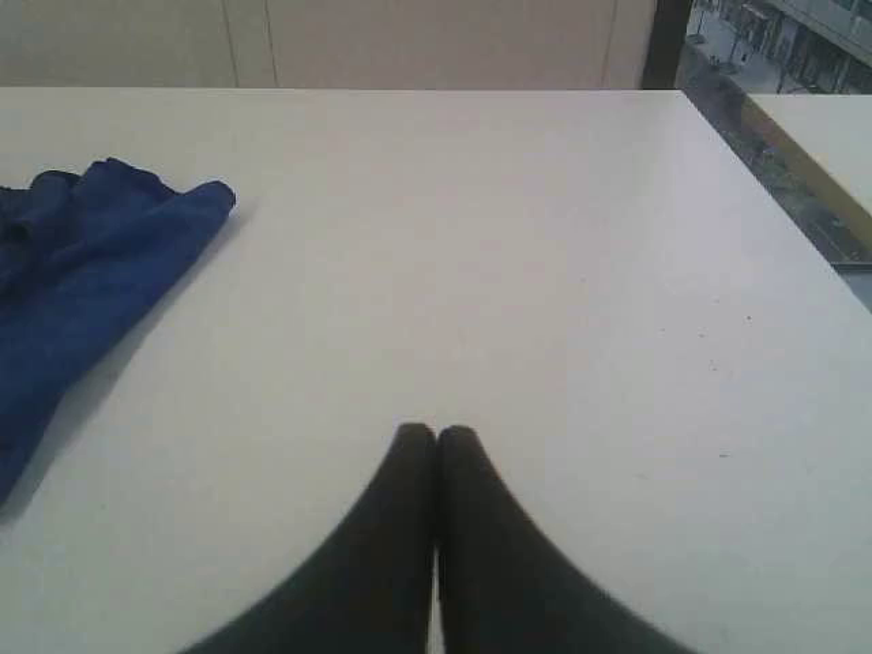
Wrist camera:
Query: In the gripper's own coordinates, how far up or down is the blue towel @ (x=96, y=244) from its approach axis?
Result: Down 4.1 centimeters.
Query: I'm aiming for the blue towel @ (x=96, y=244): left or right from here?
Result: Left.
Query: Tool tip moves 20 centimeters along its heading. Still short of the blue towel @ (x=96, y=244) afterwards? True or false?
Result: True.
